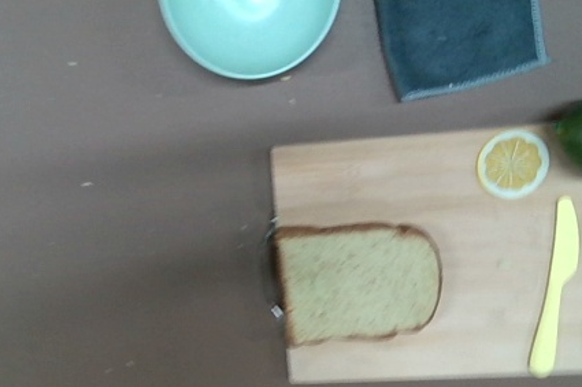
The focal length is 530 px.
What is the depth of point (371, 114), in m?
0.456
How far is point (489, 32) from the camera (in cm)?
42.4
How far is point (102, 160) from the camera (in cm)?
48.8
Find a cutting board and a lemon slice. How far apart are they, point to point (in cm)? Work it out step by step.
Cutting board: at (410, 179), depth ≈ 46.2 cm
Lemon slice: at (514, 160), depth ≈ 44.6 cm
Difference across the image ≈ 8.6 cm
Depth difference = 46.2 − 44.6 = 1.6 cm
Straight-line distance = √(difference across the image² + depth difference²) = √(8.6² + 1.6²) = 8.7 cm
